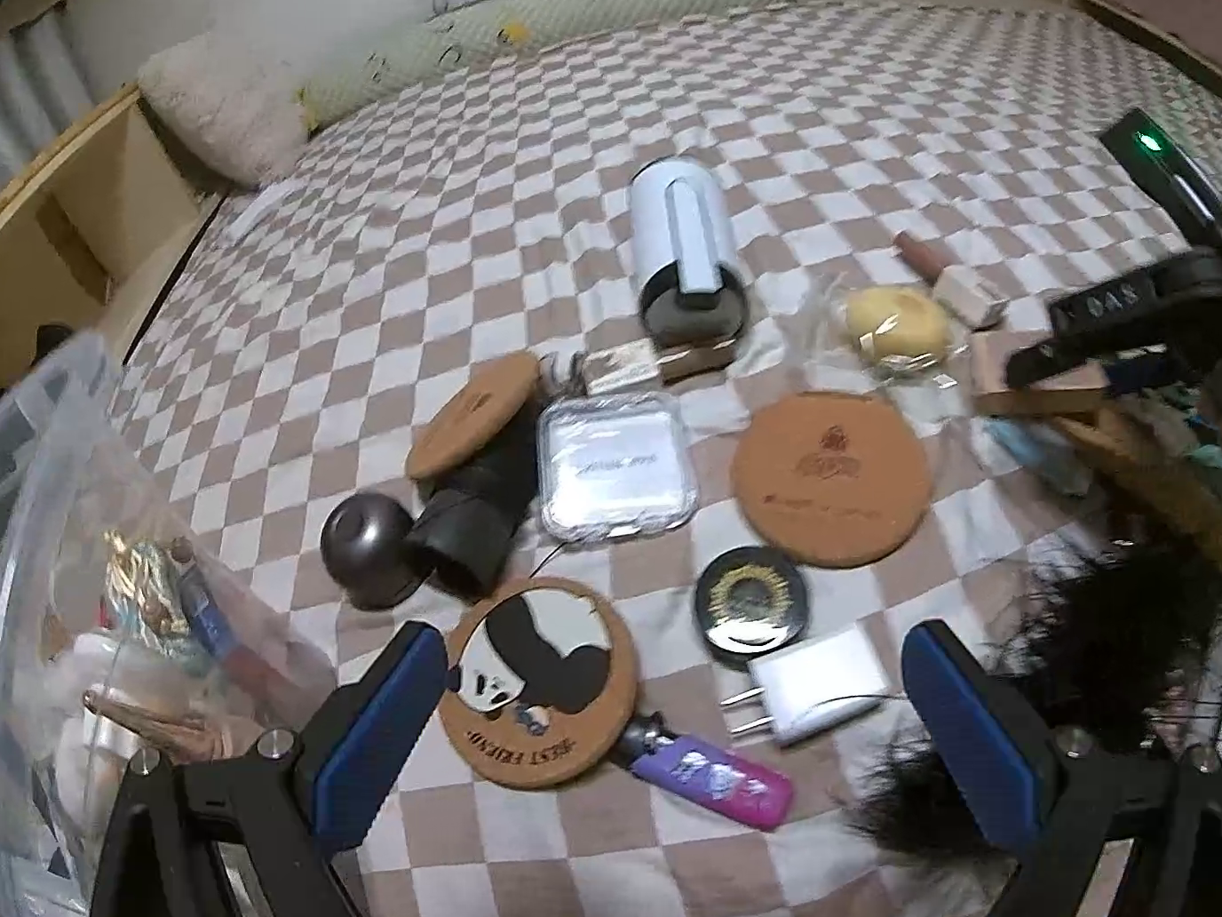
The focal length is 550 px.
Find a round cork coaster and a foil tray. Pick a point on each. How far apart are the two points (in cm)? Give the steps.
Round cork coaster: at (831, 475), depth ~ 25.0 cm
Foil tray: at (614, 465), depth ~ 26.8 cm
Difference across the image ~ 10.4 cm
Depth difference = 26.8 - 25.0 = 1.8 cm
Distance = sqrt(difference across the image**2 + depth difference**2) = sqrt(10.4**2 + 1.8**2) = 10.6 cm
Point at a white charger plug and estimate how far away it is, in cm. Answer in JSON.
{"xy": [808, 682], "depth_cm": 18.8}
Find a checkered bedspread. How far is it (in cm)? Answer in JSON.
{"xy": [853, 91], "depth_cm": 48.0}
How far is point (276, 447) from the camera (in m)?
0.312
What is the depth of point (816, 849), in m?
0.169
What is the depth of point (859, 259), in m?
0.331
